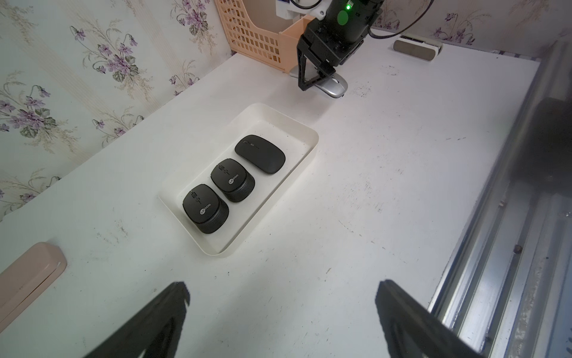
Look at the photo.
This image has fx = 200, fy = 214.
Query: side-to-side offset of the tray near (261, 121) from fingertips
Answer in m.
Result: About 0.05 m left.
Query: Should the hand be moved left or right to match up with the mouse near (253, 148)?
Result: I'm going with left.
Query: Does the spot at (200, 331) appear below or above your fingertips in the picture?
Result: The spot at (200, 331) appears below the fingertips in the picture.
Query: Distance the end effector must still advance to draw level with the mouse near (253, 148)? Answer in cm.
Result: The mouse near (253, 148): 32 cm.
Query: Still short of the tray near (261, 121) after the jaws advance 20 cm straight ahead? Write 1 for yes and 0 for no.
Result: 1
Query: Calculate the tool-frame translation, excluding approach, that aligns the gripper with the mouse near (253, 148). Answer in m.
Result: Shift 0.06 m left and 0.05 m down.
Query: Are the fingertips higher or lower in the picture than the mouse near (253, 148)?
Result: In the picture, the fingertips appear lower than the mouse near (253, 148).
